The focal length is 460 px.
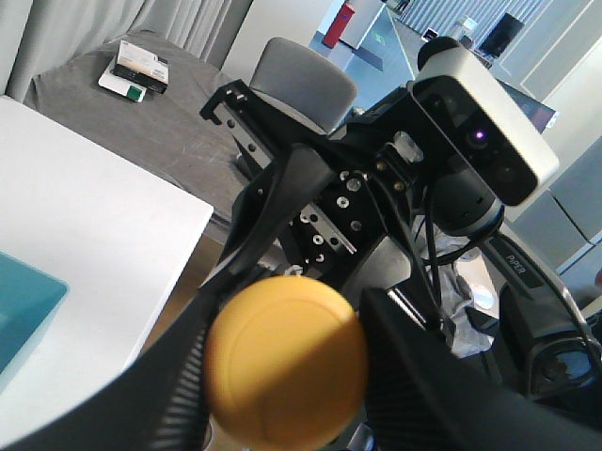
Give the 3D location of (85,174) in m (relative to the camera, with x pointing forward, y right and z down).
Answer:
(0.926, -0.430, -0.061)

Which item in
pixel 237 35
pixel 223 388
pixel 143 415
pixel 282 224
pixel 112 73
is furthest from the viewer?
pixel 237 35

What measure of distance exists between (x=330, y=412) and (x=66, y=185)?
2.963 ft

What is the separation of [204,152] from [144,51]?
0.403 meters

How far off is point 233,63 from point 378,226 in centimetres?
241.9

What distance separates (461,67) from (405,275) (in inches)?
3.57

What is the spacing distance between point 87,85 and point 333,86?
1.024 m

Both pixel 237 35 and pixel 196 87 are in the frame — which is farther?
pixel 237 35

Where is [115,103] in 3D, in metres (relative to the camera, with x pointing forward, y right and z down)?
(1.187, -0.474, -0.258)

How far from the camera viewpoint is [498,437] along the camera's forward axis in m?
0.068

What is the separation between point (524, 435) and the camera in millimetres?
68

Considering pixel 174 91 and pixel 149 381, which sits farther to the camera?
pixel 174 91

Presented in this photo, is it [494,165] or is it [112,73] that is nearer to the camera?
[494,165]

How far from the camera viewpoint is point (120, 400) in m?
0.074

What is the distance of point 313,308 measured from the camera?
101mm

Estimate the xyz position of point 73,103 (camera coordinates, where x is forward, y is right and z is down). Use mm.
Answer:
(1100, -536, -239)

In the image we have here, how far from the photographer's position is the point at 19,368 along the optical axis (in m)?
0.583

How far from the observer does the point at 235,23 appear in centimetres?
237.4

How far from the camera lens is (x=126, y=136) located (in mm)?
1105

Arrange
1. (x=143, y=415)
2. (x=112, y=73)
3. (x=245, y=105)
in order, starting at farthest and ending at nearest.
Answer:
(x=112, y=73) → (x=245, y=105) → (x=143, y=415)

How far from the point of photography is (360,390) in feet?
0.327

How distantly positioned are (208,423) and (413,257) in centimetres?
12.4

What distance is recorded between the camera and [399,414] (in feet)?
0.290
